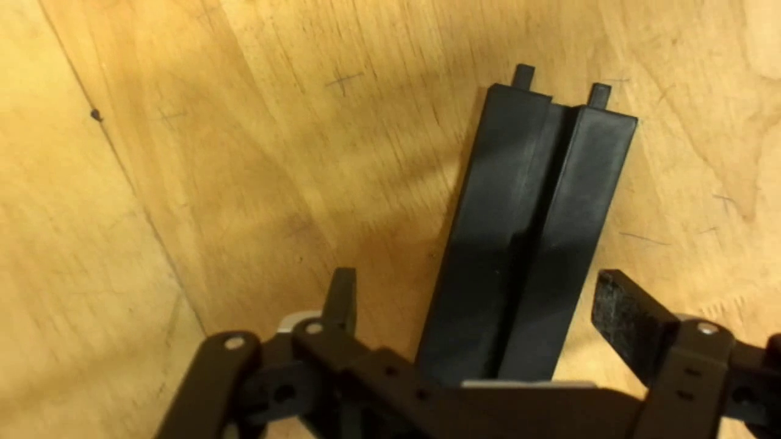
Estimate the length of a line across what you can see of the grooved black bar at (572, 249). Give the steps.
Physical size ≈ 2.6 cm
Endpoints: (539, 238), (592, 256)
Size in the image = √((592 - 539)² + (256 - 238)²) = 56 px
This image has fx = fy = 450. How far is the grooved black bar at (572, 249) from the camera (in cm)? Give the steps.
Depth = focal length × physical size / size in the image = 450 × 2.6 / 56 = 20.9 cm
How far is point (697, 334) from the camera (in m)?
0.113
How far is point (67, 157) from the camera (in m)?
0.213
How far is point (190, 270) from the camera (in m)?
0.222
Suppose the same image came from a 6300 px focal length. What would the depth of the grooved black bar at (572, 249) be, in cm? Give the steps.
Depth = focal length × physical size / size in the image = 6300 × 2.6 / 56 = 292.5 cm
